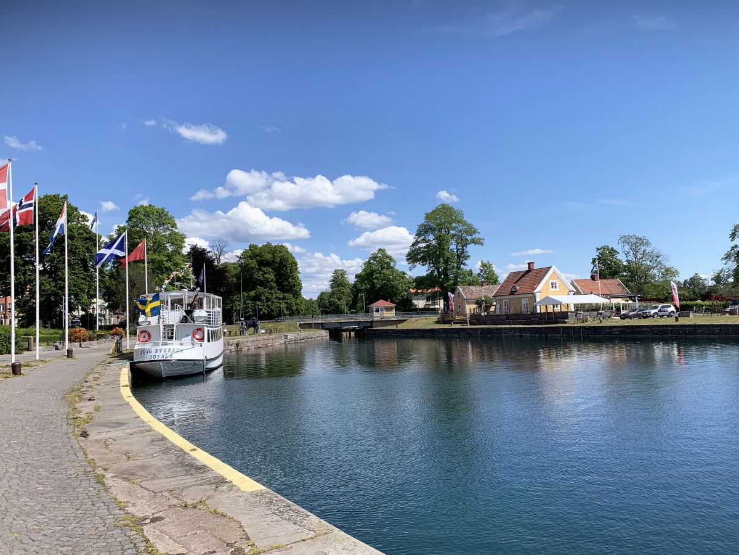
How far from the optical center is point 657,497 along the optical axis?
34.4ft

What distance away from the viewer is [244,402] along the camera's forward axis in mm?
22783

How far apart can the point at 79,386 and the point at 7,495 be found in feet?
45.0

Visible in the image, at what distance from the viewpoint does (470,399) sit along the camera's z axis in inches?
861

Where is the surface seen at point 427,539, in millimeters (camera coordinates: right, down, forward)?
(979, 4410, 8849)

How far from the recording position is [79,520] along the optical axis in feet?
21.5

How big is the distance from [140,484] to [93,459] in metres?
1.99

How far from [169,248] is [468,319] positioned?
136 ft

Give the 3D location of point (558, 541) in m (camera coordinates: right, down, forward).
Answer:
(3.15, 4.39, 8.79)

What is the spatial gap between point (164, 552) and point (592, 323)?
5764cm

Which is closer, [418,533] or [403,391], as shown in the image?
[418,533]

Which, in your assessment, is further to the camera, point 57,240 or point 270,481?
point 57,240

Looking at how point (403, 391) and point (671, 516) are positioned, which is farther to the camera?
point (403, 391)

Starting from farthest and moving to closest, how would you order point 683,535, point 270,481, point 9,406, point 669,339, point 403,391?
point 669,339 > point 403,391 > point 9,406 > point 270,481 > point 683,535

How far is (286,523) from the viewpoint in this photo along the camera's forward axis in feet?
21.6

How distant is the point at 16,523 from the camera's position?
6385 millimetres

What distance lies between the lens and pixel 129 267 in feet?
195

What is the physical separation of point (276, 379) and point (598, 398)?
17.8 meters

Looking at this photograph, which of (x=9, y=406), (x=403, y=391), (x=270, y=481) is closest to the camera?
(x=270, y=481)

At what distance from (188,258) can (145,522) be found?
70555mm

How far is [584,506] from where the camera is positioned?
1013 cm

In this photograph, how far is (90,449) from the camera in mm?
10241

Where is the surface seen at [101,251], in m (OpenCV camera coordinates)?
(-16.99, -1.61, 32.82)
